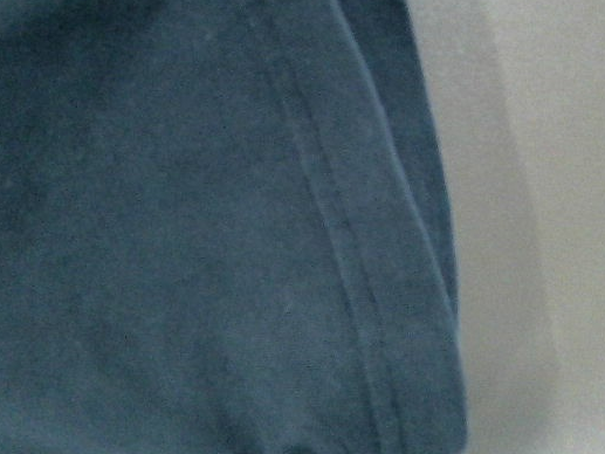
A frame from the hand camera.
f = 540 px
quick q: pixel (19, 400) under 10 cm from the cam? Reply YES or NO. NO
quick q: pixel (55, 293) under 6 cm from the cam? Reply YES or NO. NO
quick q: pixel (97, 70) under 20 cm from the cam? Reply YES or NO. YES
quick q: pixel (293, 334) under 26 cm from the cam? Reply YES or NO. YES
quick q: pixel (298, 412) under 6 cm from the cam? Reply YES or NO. NO
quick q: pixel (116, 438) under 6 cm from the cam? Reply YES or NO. NO
